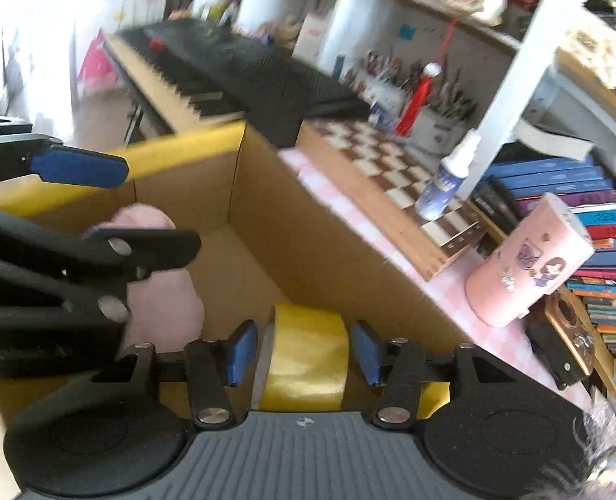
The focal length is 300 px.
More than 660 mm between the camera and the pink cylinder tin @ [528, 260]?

No.

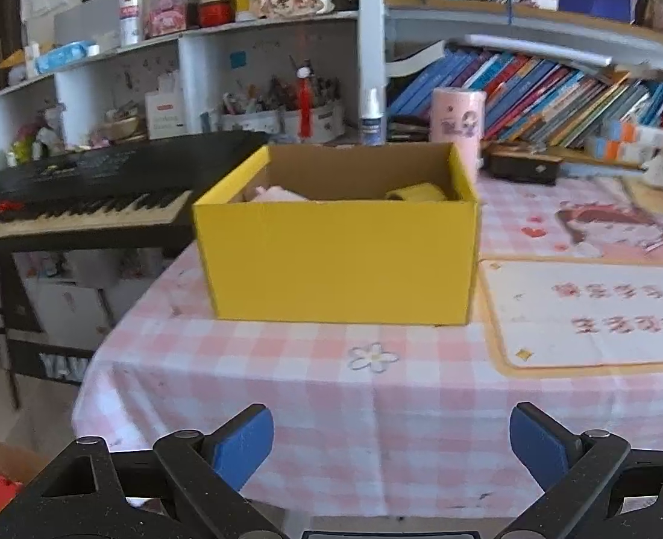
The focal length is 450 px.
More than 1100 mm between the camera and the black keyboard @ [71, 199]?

No.

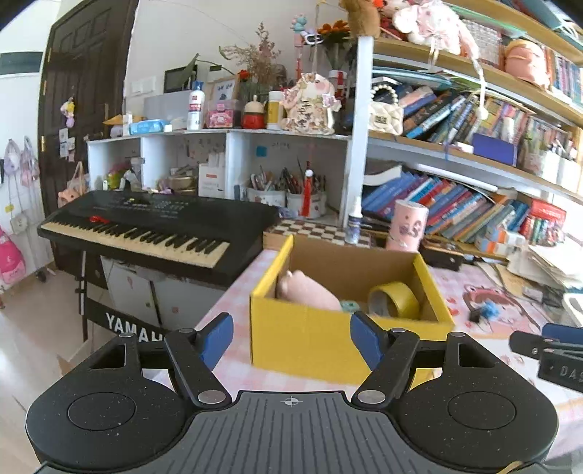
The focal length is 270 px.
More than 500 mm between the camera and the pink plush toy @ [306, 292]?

No.

